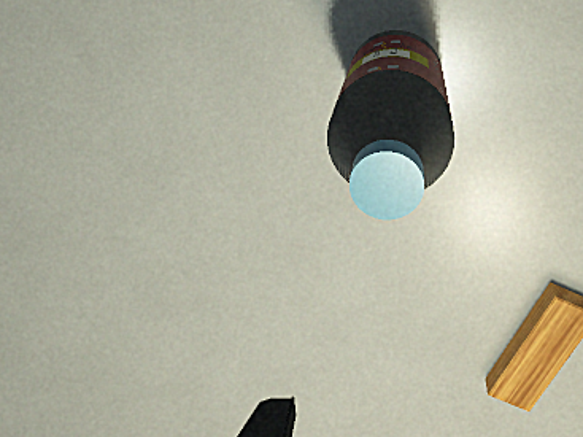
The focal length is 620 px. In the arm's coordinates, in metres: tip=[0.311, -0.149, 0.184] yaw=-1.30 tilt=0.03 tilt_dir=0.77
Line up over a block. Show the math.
Block: pixel (540, 347)
Where the gripper would land: (431, 157)
Offset right in the image ≈ 0.083 m
Offset up in the image ≈ -0.198 m
Image right, in the arm's axes = (cos(yaw), sin(yaw)) = (cos(-1.30), sin(-1.30)) = (0.267, -0.964)
Image up, in the arm's axes = (-sin(yaw), cos(yaw)) = (0.964, 0.267)
Move = offset right × image right + offset up × image up = 0.083 × (0.267, -0.964) + (-0.198) × (0.964, 0.267) = (-0.169, -0.133) m
Goal = tip + move = (0.311, -0.149) + (-0.169, -0.133) = (0.142, -0.282) m
Distance to move = √((-0.169)² + (-0.133)²) = 0.215 m
Lined up before the move (within 0.02 m)? 0.215 ≥ 0.02, so no
